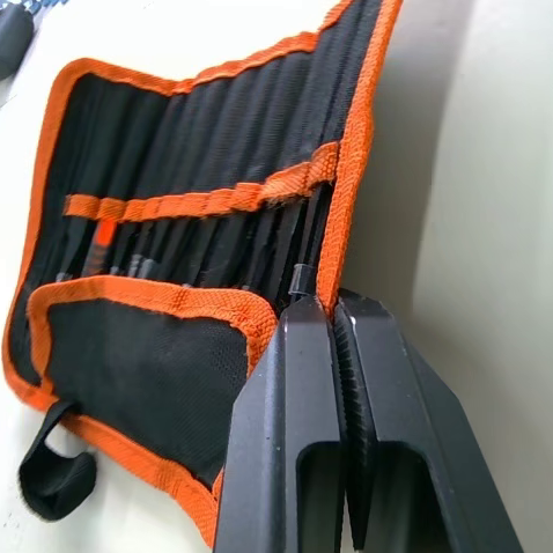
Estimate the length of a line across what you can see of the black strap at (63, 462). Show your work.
True size ~ 2.6 cm
Edges: (31, 446), (95, 478)
Size in the image = sqrt((95 - 31)**2 + (478 - 446)**2) = 72 px
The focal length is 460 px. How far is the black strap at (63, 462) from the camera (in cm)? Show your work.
Depth = focal length * true size / size in the image = 460 * 2.6 / 72 = 16.6 cm
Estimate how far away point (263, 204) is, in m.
0.14
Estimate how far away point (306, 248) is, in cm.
11.2
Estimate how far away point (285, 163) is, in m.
0.13
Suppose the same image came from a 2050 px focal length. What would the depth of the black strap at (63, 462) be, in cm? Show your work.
Depth = focal length * true size / size in the image = 2050 * 2.6 / 72 = 74.0 cm
